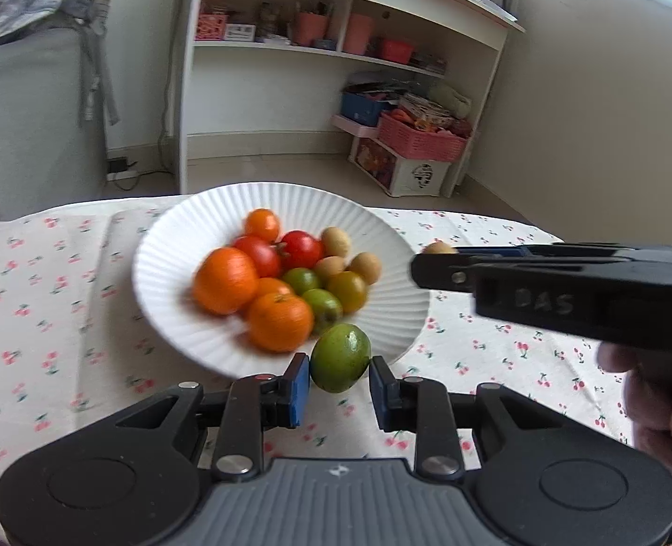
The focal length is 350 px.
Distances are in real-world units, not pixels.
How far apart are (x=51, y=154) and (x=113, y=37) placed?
0.642m

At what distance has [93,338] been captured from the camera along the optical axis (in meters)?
0.200

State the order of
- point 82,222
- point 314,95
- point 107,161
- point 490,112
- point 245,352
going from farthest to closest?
point 314,95 → point 490,112 → point 107,161 → point 82,222 → point 245,352

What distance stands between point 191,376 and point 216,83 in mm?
1145

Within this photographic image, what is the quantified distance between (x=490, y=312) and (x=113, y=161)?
119.7cm

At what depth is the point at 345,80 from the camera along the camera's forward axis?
122.9cm

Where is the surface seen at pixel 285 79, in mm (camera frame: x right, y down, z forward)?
(-183, -706, 1132)

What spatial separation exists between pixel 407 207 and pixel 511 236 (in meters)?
0.753

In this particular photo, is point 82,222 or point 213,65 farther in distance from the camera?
point 213,65

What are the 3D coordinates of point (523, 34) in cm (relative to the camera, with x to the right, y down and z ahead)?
(64.6, -83.7, 87.5)

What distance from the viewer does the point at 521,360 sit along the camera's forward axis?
0.886 feet

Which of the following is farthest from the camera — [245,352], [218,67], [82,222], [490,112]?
[490,112]

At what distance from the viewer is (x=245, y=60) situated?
3.339 ft

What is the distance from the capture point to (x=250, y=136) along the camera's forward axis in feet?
4.004

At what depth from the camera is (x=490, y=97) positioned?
3.551ft

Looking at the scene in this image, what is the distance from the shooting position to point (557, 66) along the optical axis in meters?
0.819

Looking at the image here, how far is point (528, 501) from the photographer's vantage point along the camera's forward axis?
4.4 centimetres

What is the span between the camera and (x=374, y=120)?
117.8 centimetres

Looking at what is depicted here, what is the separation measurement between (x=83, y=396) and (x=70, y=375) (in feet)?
0.066

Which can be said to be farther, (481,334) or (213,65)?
(213,65)

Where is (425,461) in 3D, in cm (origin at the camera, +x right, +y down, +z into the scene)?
(1.7, 3.7, 6.0)

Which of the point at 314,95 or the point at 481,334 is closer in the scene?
the point at 481,334

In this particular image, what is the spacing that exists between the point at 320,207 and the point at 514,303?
237 mm
